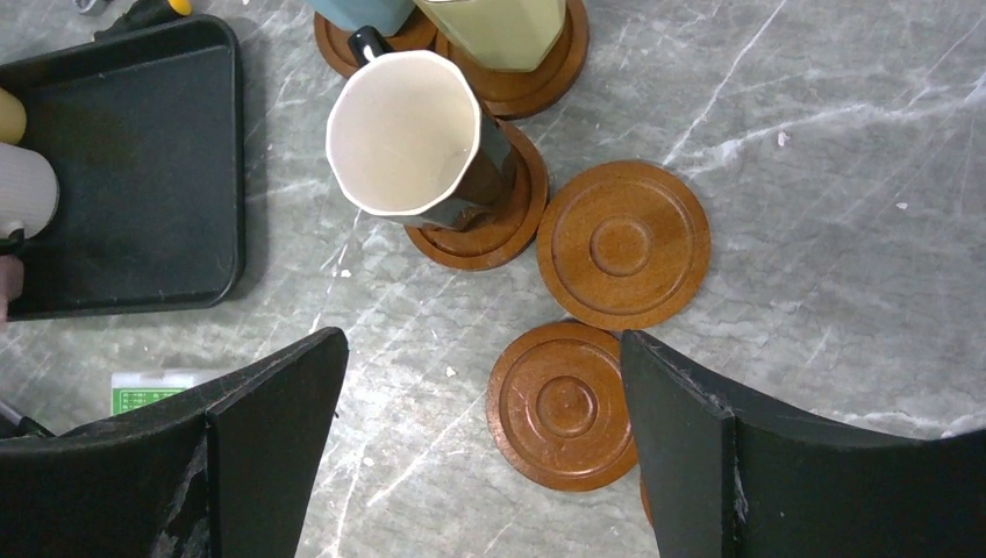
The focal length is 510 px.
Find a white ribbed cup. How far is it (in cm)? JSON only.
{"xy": [29, 183], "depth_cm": 45.8}
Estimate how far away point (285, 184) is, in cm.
40.8
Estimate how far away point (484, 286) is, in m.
0.358
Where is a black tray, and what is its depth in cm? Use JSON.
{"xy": [131, 98], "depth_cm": 45.6}
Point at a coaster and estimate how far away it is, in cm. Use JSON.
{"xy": [556, 403], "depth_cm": 33.4}
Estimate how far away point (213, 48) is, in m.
0.433
